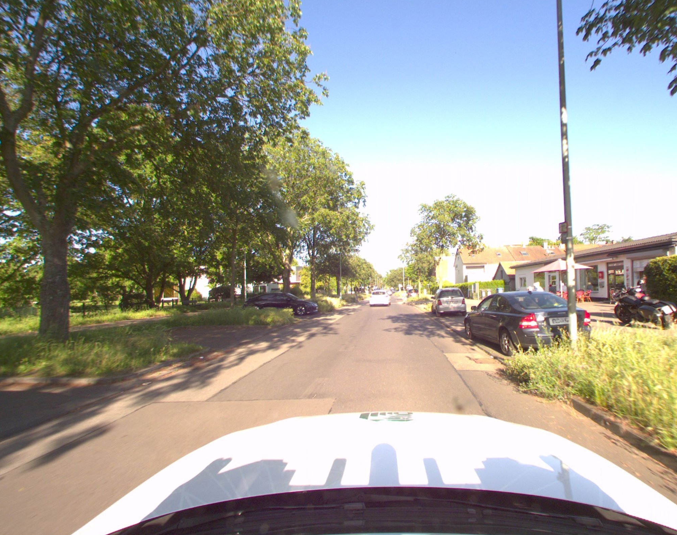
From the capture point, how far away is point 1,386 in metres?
6.59

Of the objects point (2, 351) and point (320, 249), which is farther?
point (320, 249)

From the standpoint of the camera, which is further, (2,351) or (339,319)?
(339,319)

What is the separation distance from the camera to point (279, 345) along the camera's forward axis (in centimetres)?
992

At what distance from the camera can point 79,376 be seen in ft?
22.2

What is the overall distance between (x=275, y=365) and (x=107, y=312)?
16094 mm

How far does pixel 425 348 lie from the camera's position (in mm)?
8343

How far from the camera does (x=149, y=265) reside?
24.8 metres

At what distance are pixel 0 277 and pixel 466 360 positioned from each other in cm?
2117

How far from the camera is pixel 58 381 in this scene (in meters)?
6.59

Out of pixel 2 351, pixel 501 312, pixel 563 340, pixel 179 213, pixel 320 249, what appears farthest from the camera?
pixel 320 249

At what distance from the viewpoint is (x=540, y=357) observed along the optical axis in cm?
468

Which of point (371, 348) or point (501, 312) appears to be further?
point (371, 348)

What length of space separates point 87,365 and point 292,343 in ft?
15.2

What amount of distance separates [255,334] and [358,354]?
19.8 ft

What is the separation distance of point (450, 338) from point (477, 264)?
53341mm

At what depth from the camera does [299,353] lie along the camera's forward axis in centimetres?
833

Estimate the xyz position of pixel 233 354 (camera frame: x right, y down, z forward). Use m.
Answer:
(-2.68, 2.26, 8.90)

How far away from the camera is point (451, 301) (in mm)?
17057

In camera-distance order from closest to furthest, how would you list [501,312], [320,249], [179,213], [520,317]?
[520,317], [501,312], [179,213], [320,249]

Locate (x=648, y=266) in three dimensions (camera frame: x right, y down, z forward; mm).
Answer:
(10707, -70, 9970)

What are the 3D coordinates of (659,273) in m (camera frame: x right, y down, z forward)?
(10.65, 0.14, 9.50)

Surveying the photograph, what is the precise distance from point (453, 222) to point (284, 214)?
14.6 m
